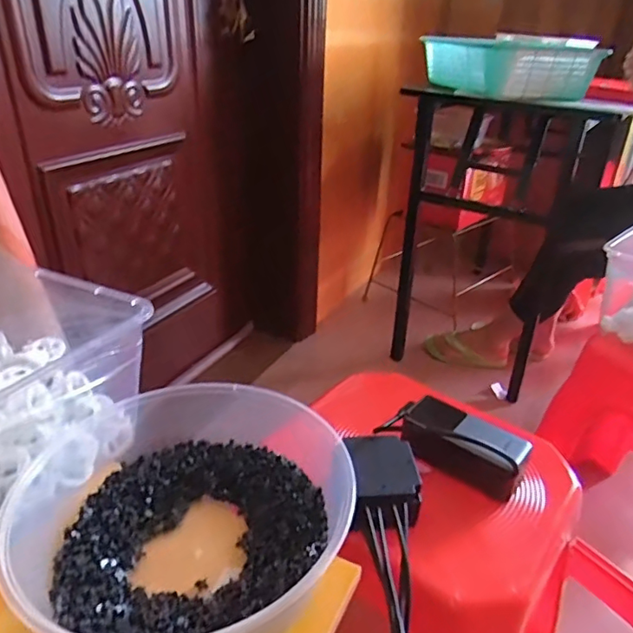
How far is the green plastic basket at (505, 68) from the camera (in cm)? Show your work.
Edge pixels: (424, 49), (612, 53)
Real size ≈ 43.4 cm
Apparent size = √((612 − 424)² + (53 − 49)²) = 188 px
Focal length ≈ 540 px
Depth = focal length × real size / apparent size = 540 × 43.4 / 188 = 124.7 cm
